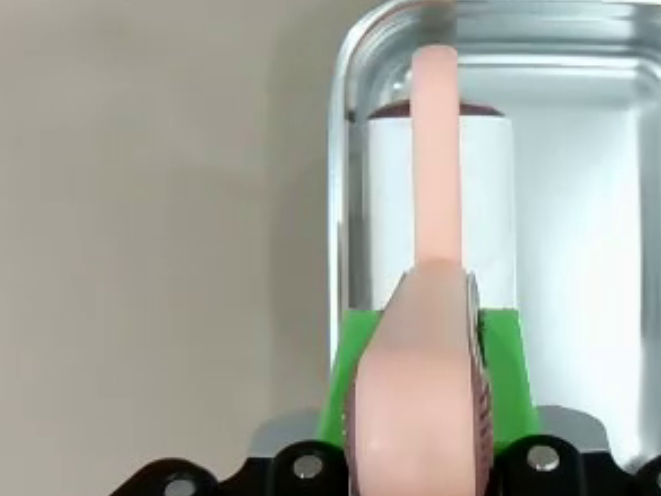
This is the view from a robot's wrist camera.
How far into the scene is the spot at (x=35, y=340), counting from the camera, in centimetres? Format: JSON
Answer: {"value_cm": 29.4}
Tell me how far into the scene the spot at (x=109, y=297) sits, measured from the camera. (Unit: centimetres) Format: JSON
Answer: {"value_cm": 29.0}
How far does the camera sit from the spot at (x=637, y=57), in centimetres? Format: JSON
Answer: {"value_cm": 25.9}
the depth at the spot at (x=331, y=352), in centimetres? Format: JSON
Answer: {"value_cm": 26.7}
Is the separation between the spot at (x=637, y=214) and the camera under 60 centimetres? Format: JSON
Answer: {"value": true}
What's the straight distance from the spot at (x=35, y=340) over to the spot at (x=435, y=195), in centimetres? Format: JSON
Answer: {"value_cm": 19.5}
